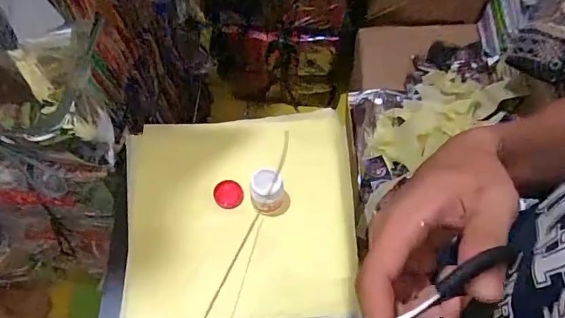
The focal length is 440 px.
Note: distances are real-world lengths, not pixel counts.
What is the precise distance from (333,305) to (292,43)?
3.220 feet

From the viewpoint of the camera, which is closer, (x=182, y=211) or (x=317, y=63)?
(x=182, y=211)

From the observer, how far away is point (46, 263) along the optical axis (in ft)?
3.976

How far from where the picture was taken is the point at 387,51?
5.094 feet

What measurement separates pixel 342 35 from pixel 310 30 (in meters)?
0.116

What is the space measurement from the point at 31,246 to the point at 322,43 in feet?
3.460

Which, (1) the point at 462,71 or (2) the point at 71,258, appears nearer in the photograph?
(2) the point at 71,258

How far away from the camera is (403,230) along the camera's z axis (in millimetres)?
255

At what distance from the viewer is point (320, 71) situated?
1.586 m

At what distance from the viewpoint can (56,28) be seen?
0.561 m

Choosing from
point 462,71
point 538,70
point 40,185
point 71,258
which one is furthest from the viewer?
point 462,71

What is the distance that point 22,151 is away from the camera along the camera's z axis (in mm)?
780

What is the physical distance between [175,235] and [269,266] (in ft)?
0.581

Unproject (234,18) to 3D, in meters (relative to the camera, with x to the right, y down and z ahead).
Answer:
(-0.150, -0.441, 1.382)

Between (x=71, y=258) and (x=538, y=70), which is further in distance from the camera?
(x=71, y=258)

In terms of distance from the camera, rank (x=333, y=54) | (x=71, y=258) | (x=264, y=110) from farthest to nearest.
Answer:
(x=264, y=110)
(x=333, y=54)
(x=71, y=258)

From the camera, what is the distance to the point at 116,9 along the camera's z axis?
0.917 meters

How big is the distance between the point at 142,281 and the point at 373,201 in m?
0.634

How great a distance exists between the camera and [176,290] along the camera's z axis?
2.429 feet

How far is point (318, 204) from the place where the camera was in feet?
2.797

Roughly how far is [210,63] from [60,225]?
28.87 inches

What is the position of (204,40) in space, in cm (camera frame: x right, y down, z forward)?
(-25.2, -38.4, 142.9)

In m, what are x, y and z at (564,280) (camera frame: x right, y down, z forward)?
(0.165, 0.071, 0.258)
